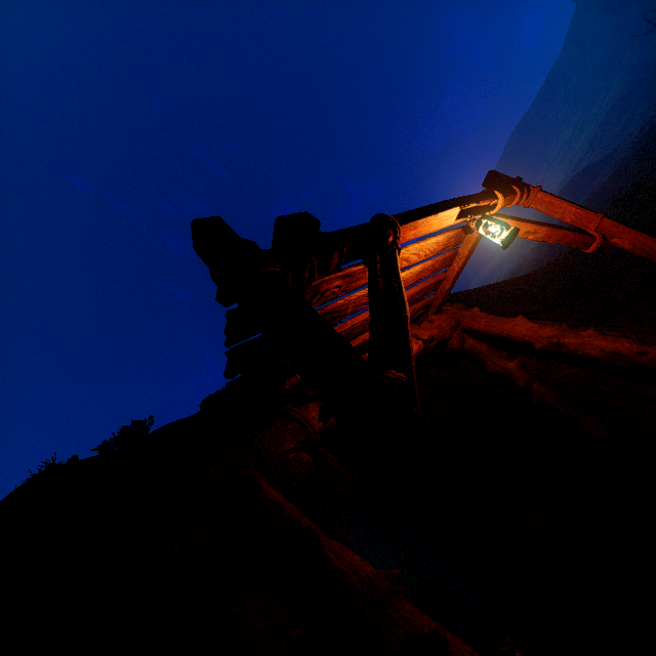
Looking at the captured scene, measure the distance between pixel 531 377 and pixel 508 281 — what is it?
4505 mm

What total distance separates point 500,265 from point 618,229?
64.7 m

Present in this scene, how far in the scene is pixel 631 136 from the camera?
1439 inches

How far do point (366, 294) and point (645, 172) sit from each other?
21.4 meters

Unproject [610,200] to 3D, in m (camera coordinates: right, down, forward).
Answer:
(18.62, -8.41, 21.62)

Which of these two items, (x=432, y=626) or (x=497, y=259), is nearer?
(x=432, y=626)

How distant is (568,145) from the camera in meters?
66.1

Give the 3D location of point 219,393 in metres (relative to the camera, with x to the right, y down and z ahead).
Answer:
(-2.78, 1.67, 8.42)

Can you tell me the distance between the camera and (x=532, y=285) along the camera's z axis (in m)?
8.44

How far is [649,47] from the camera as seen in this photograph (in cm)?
4538

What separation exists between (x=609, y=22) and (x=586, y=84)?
35.4ft

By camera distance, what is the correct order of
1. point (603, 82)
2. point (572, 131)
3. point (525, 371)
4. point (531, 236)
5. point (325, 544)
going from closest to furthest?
point (325, 544), point (531, 236), point (525, 371), point (603, 82), point (572, 131)

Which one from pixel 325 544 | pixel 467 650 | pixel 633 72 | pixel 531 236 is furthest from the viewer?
pixel 633 72

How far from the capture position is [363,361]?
1.46 metres

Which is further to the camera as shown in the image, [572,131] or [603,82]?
[572,131]

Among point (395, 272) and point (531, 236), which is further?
point (531, 236)

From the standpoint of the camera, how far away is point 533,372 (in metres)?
5.71

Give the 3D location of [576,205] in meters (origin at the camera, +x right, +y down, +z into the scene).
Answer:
(3.40, -1.67, 4.48)

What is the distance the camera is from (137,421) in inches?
316

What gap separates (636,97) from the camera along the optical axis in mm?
44406

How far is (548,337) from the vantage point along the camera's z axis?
5.11 meters

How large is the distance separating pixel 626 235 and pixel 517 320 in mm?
1773

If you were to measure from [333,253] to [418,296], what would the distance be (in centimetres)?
325
